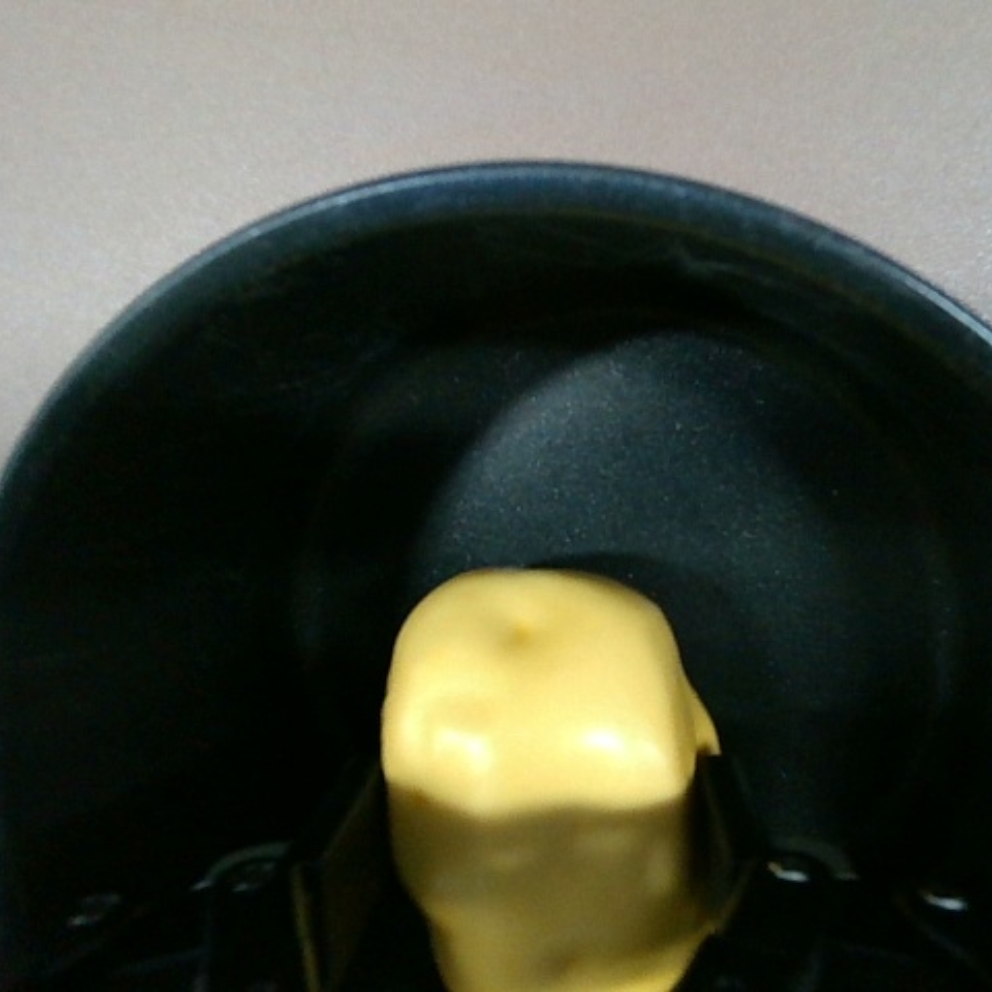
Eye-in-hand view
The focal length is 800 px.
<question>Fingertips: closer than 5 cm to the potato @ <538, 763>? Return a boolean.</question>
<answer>true</answer>
